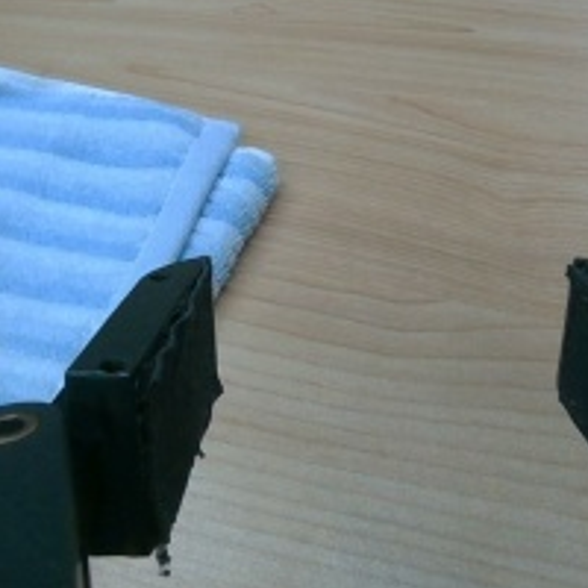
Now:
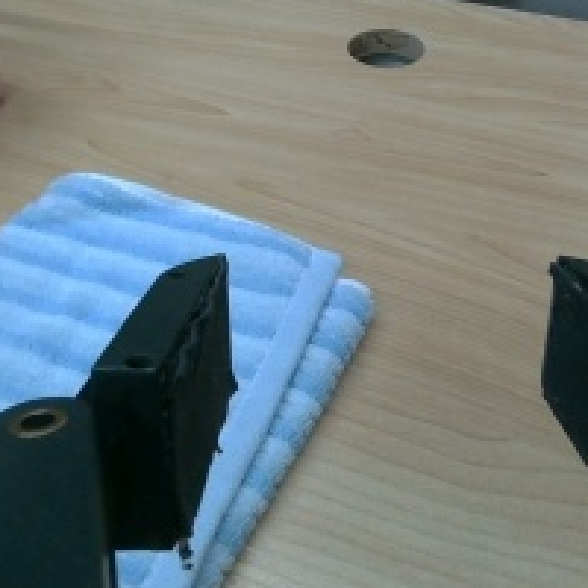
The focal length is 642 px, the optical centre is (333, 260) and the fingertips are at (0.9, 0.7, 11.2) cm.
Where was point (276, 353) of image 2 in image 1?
[162, 229]
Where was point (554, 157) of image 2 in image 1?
[482, 12]
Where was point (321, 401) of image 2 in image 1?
[218, 278]
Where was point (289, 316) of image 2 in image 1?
[177, 188]
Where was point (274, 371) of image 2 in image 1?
[161, 250]
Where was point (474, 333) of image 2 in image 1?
[395, 194]
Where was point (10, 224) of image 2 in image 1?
out of view
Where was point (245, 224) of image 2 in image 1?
[125, 99]
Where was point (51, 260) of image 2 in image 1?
out of view
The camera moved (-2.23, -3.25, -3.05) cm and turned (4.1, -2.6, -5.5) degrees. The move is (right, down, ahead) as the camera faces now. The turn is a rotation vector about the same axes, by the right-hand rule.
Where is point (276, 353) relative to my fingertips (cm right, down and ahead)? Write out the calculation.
Same point in image 1: (162, 229)
Lens distortion: small
With the camera's turn undone = (162, 229) rotated by (-4.1, 2.6, 5.5) degrees = (195, 260)
Disparity in y = 260 − 353 = -93 px
Pixels from centre = 260 − 260 = 0 px
Depth = (focal length × move down − pixels from centre × move ahead) ÷ disparity = (642 × (-3.25) − 0 × (-3.05)) ÷ (-93) = (-2086.5 − 0) ÷ (-93) = -2086.5 ÷ (-93) = 22.4 cm
Right of the camera = (x − centre x) × depth ÷ focal length = (276 − 333) × 22.4 ÷ 642 = -2.0 cm
Down from the camera = (y − centre y) × depth ÷ focal length = (353 − 260) × 22.4 ÷ 642 = 3.2 cm
From the fingertips = (right, down, depth) − fingertips = (-2.0, 3.2, 22.4) − (0.9, 0.7, 11.2) = (-2.9, 2.5, 11.2) cm
Between the fingers? no
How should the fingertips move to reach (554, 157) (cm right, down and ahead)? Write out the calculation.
Same point in image 1: (482, 12)
Lens distortion: small
With the camera's turn undone = (482, 12) rotated by (-4.1, 2.6, 5.5) degrees = (530, 77)
Disparity in y = 77 − 157 = -80 px
Pixels from centre = 77 − 260 = -183 px
Depth = (focal length × move down − pixels from centre × move ahead) ÷ disparity = (642 × (-3.25) − (-183) × (-3.05)) ÷ (-80) = (-2086.5 − 558.15) ÷ (-80) = -2644.65 ÷ (-80) = 33.1 cm
Right of the camera = (x − centre x) × depth ÷ focal length = (554 − 333) × 33.1 ÷ 642 = 11.4 cm
Down from the camera = (y − centre y) × depth ÷ focal length = (157 − 260) × 33.1 ÷ 642 = -5.3 cm
From the fingertips = (right, down, depth) − fingertips = (11.4, -5.3, 33.1) − (0.9, 0.7, 11.2) = (10.5, -6.0, 21.9) cm
Between the fingers? no
